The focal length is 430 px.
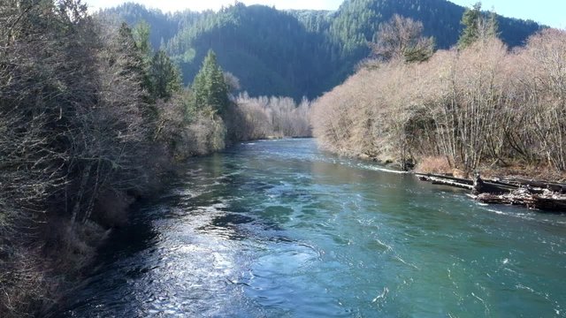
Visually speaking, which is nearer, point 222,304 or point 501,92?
point 222,304

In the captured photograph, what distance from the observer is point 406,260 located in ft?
59.5

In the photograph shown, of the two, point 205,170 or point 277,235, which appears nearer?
point 277,235

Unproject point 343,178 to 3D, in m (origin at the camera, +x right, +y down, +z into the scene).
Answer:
(5.85, 1.92, 41.22)

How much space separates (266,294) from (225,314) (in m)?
2.06

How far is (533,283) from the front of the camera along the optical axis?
15.4 metres

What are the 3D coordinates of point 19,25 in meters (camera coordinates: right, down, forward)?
(-8.93, -4.53, 14.44)

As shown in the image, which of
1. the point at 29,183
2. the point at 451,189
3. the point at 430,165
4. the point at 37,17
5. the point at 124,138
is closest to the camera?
the point at 29,183

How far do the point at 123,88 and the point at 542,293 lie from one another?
21230 millimetres

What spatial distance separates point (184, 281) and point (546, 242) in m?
16.5

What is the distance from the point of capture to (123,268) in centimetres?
1731

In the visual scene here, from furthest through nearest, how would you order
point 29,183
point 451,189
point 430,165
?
point 430,165 > point 451,189 > point 29,183

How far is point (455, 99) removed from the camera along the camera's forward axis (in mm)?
40250

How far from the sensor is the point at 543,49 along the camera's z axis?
34500 mm

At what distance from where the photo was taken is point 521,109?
37250mm

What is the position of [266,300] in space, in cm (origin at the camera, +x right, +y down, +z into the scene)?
(-56, 485, 1459)

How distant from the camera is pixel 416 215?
25844 millimetres

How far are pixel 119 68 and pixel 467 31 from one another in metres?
63.4

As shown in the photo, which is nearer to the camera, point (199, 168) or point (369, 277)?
point (369, 277)

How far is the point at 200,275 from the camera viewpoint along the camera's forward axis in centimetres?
1673

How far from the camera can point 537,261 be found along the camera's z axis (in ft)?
57.8

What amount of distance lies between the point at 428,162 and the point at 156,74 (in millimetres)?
31097

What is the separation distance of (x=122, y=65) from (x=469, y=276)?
85.9 ft
